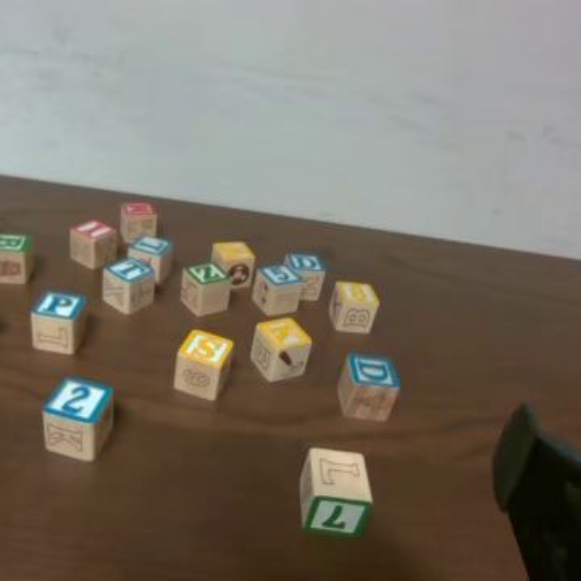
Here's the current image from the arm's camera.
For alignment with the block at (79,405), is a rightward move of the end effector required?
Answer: no
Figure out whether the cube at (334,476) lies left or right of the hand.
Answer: right
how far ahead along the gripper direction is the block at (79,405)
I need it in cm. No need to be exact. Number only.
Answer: 16
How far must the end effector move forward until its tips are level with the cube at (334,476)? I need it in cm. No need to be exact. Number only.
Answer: 13
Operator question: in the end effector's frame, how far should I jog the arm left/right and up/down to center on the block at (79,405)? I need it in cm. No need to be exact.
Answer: left: 8; down: 10
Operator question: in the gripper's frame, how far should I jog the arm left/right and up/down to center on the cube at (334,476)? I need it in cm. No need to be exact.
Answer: right: 5; down: 13
